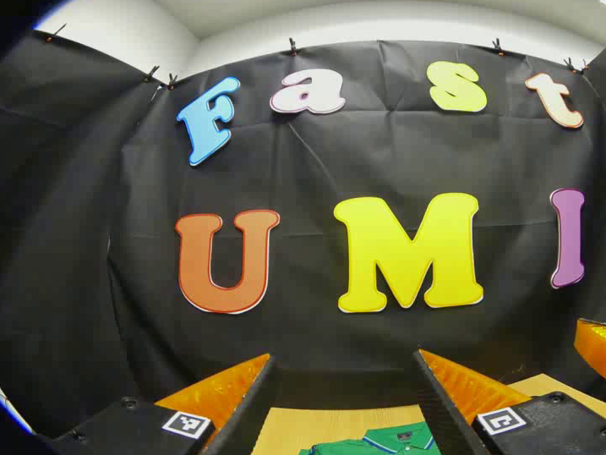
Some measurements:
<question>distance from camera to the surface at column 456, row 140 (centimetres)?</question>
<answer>58.7 centimeters</answer>
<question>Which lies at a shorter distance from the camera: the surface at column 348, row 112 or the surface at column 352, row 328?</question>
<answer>the surface at column 352, row 328</answer>
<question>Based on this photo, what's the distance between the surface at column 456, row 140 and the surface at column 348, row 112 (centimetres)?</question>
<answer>30.0 centimeters</answer>
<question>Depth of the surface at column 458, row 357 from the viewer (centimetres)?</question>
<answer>48.3 centimeters</answer>
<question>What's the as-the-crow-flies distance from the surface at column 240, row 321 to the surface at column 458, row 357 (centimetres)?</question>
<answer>53.1 centimeters</answer>
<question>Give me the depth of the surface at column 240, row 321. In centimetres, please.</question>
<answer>60.1 centimeters</answer>
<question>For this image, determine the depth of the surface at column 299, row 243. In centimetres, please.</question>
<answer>61.6 centimeters</answer>
